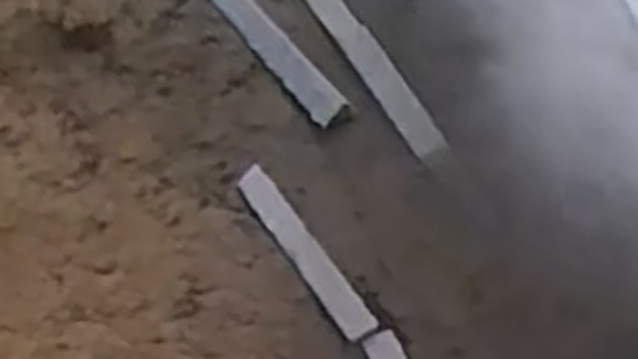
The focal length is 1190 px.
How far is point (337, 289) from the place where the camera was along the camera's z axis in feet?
2.077

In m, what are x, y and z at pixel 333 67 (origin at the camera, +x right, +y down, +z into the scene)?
(0.008, -0.066, 0.693)

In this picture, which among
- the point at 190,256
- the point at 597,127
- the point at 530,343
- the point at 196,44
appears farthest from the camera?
the point at 196,44

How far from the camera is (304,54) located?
70.0 centimetres

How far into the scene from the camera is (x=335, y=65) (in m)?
0.693

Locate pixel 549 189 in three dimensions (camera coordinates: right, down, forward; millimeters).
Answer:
(76, 3, 389)

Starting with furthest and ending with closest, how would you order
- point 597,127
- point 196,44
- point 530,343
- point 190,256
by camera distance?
1. point 196,44
2. point 190,256
3. point 530,343
4. point 597,127

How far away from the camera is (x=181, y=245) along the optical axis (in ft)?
2.163

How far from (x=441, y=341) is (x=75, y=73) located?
293mm

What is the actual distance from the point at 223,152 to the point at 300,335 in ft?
0.402

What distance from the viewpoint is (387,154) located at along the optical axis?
0.666m

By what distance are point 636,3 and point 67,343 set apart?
0.357 m

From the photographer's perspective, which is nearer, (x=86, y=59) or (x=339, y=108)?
(x=339, y=108)

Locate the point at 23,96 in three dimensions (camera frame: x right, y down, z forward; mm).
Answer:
(-183, -52, 738)

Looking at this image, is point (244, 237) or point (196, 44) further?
point (196, 44)

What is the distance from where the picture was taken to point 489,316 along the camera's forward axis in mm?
603

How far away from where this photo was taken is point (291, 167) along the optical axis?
2.195 ft

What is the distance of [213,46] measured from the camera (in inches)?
28.64

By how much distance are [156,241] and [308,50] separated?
144 millimetres

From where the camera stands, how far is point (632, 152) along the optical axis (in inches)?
15.08

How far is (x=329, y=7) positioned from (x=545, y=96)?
1.119 feet

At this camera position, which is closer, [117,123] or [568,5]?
[568,5]

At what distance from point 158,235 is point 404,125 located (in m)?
0.151
